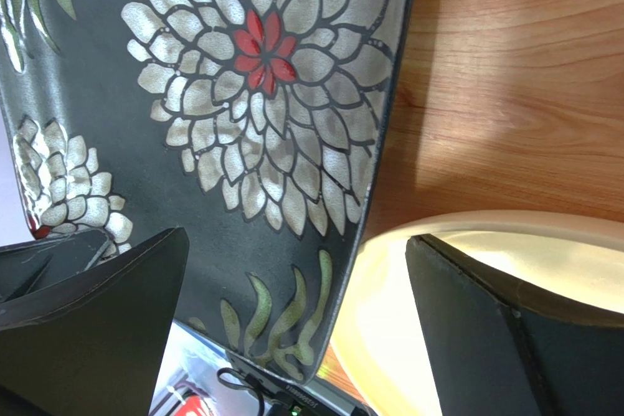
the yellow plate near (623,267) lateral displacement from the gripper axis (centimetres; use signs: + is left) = -9
